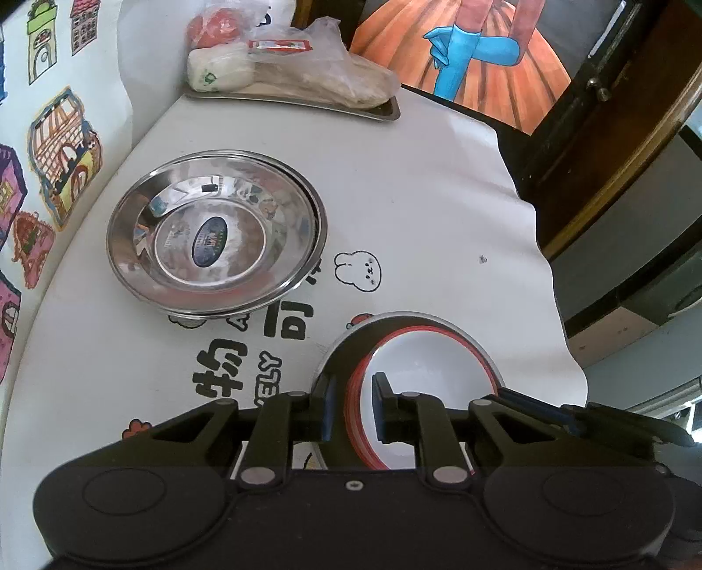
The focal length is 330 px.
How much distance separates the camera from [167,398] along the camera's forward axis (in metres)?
0.178

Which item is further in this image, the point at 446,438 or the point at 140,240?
the point at 140,240

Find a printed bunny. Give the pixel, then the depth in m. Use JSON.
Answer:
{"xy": [357, 267], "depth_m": 0.271}

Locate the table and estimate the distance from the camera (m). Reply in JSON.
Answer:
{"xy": [439, 211], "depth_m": 0.341}

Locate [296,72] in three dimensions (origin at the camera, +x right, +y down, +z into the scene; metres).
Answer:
(-0.073, -0.294, 0.338)

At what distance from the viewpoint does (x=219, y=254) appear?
9.03 inches

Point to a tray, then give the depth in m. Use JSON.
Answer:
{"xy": [377, 111], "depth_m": 0.398}

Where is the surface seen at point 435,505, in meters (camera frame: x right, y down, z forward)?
(0.015, 0.037, 0.051)

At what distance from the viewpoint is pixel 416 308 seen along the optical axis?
267 millimetres

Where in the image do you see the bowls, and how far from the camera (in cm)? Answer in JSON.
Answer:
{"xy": [432, 364], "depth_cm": 17.7}

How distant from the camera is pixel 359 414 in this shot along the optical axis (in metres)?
0.149

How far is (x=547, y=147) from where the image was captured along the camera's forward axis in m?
0.843

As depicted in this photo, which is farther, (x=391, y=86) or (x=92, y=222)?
(x=391, y=86)

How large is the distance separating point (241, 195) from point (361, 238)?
0.112 metres

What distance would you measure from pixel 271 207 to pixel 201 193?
6.5 centimetres

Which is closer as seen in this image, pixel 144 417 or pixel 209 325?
pixel 144 417

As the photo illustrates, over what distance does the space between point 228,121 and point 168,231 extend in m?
0.190

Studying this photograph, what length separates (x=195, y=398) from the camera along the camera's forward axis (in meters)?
0.185

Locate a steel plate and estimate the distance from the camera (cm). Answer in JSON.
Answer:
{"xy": [215, 239], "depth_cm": 23.6}

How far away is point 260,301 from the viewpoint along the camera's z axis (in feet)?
0.640

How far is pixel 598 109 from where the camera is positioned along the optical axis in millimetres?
656

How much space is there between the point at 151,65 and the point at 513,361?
1.609 feet
